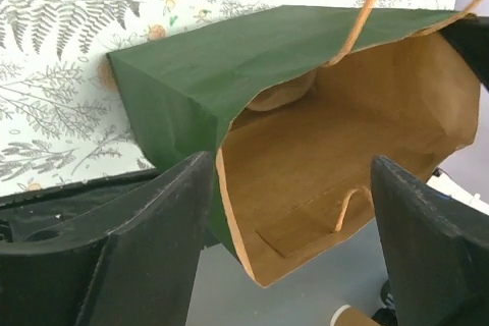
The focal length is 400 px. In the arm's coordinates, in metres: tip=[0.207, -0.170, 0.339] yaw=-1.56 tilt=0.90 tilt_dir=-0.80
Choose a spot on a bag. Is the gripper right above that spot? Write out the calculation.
Bag: pixel (282, 175)
Going straight down, the gripper lands at: (66, 56)
Error right in the picture ≈ 0.109 m
Error up in the picture ≈ -0.090 m
Picture right, in the arm's axes = (cos(yaw), sin(yaw)) = (cos(-1.56), sin(-1.56)) = (0.011, -1.000)
Picture up, in the arm's axes = (-sin(yaw), cos(yaw)) = (1.000, 0.011)
Move = error right × picture right + error up × picture up = 0.109 × (0.011, -1.000) + (-0.090) × (1.000, 0.011) = (-0.089, -0.110) m
New position = tip + move = (0.207, -0.170) + (-0.089, -0.110) = (0.118, -0.280) m
Distance to move = √((-0.089)² + (-0.110)²) = 0.141 m
Lined up (within 0.02 m)? 0.141 ≥ 0.02, so no
